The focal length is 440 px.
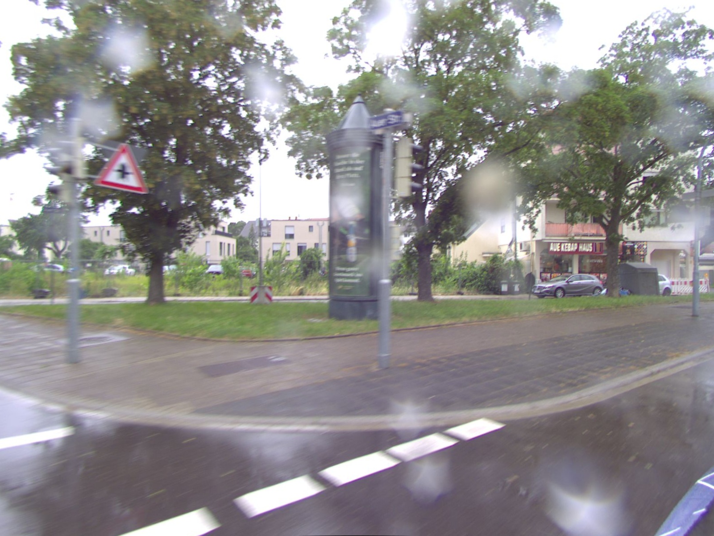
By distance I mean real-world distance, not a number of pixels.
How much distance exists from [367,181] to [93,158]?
5597mm

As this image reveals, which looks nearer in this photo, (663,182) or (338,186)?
(338,186)

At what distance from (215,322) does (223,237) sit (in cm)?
7165

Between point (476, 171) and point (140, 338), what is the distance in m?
11.6

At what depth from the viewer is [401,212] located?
17.1 meters

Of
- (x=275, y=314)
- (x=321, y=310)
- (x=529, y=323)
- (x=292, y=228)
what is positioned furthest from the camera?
(x=292, y=228)

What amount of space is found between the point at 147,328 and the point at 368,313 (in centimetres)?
476

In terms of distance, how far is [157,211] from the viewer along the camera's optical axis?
13985 millimetres

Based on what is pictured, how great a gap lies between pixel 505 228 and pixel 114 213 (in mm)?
34485

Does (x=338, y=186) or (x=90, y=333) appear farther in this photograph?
(x=338, y=186)

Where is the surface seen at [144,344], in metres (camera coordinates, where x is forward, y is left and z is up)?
(7.85, 3.76, -1.30)

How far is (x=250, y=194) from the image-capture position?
45.3 feet

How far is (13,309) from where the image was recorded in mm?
12888

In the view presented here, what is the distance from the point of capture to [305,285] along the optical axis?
26522 millimetres

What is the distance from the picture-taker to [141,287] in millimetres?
40877

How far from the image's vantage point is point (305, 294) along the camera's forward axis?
25882 mm

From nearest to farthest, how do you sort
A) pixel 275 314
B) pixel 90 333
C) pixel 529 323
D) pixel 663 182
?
pixel 90 333
pixel 529 323
pixel 275 314
pixel 663 182

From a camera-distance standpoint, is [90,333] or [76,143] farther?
[90,333]

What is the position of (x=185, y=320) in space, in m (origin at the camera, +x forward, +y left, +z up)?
(10.00, 3.86, -1.14)

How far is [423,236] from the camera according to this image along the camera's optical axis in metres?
14.5

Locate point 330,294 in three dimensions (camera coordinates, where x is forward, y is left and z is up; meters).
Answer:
(10.94, 0.63, -0.62)

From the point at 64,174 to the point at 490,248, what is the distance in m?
39.8

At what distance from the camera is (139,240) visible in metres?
13.2
